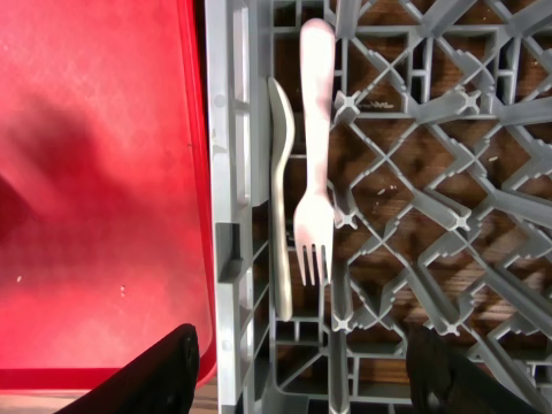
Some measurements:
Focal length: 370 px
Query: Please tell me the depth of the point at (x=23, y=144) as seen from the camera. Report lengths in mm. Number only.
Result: 289
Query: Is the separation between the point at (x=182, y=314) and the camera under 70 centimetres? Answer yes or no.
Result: yes
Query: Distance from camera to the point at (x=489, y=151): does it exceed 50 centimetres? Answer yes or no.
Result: no
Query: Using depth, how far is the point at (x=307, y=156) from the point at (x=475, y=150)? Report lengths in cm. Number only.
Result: 10.4
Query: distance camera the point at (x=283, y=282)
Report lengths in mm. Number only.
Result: 251
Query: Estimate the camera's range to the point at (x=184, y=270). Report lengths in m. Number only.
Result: 0.288
